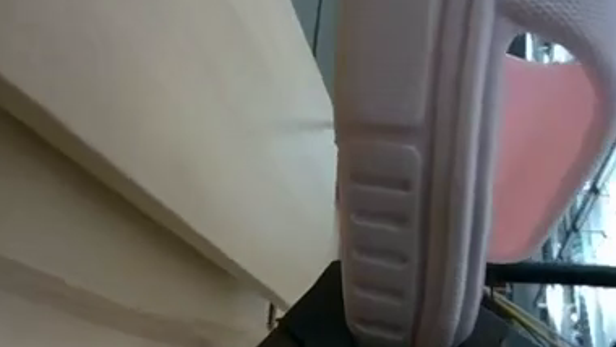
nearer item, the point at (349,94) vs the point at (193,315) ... The point at (349,94).
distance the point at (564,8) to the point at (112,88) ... 0.160 m.
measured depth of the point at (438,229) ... 0.066 m.
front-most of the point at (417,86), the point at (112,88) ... The point at (417,86).
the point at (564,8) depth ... 0.066 m.
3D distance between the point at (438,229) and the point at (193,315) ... 0.284 m.
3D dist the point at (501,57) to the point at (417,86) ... 0.011 m.
